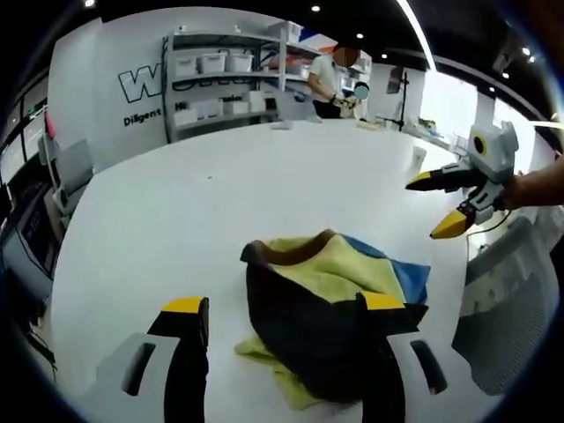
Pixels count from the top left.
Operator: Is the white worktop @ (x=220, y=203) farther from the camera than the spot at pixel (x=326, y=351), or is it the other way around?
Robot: the white worktop @ (x=220, y=203)
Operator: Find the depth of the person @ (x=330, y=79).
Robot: 143 centimeters
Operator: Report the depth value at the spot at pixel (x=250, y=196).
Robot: 39 centimeters
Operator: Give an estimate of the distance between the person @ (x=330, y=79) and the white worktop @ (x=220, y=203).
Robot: 173 centimeters
